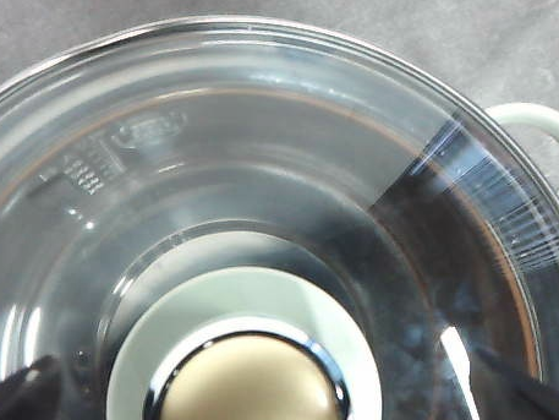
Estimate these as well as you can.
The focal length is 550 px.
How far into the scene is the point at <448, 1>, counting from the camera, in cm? Its depth is about 35.0 centimetres.
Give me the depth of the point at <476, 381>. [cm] Roughly 10.6 centimetres from the viewpoint.
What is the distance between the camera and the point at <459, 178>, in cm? It's roughly 20.0 centimetres from the lens.
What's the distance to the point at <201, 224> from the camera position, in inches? The point at <201, 224> sits about 10.1 inches away.
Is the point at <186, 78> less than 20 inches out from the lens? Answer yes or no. Yes.
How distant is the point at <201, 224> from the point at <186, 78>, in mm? About 86 millimetres.
